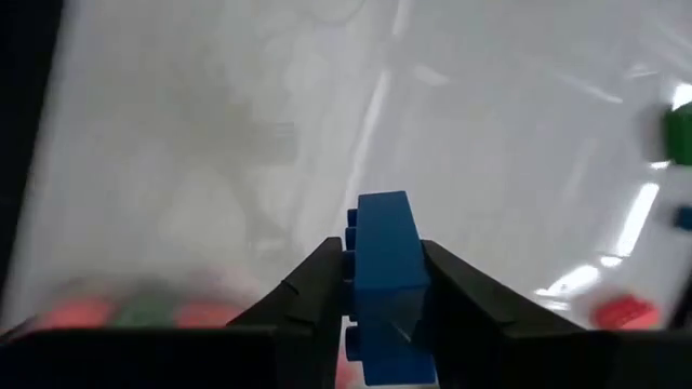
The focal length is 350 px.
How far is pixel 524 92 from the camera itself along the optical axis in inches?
12.64

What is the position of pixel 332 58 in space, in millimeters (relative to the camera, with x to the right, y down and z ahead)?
(-10, -102, 263)

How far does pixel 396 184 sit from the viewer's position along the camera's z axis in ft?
0.996

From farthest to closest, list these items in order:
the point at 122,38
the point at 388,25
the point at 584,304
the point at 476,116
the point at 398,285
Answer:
1. the point at 584,304
2. the point at 476,116
3. the point at 388,25
4. the point at 122,38
5. the point at 398,285

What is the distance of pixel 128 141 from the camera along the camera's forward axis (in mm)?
235

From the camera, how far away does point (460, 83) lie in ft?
0.982

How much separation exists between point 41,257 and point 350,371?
25.2cm

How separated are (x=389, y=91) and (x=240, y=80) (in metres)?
0.115

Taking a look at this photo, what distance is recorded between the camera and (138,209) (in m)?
0.247

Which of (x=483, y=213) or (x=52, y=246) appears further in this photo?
(x=483, y=213)

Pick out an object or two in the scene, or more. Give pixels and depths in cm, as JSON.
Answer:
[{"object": "blue brick", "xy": [384, 271], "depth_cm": 8.4}]

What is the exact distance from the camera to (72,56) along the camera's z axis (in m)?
0.216

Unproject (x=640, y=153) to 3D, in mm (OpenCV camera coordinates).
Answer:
(326, -46, 385)

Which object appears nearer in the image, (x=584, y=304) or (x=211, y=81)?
(x=211, y=81)

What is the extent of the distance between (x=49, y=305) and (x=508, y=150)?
1.280ft

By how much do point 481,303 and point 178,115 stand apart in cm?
23.7

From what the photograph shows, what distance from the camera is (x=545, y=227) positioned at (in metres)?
0.367

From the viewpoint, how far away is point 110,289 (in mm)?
253
